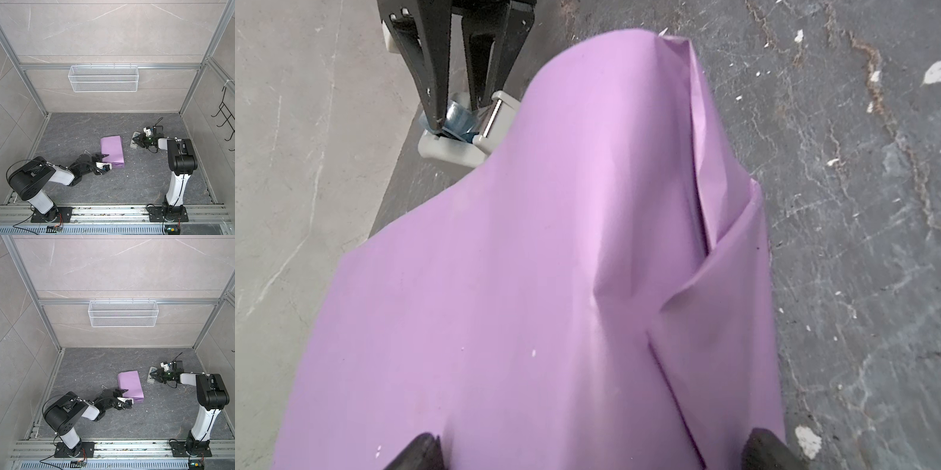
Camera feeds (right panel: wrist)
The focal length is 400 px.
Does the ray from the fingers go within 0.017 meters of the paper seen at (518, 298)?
Nope.
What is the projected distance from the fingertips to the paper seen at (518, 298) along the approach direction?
About 1.5 centimeters.
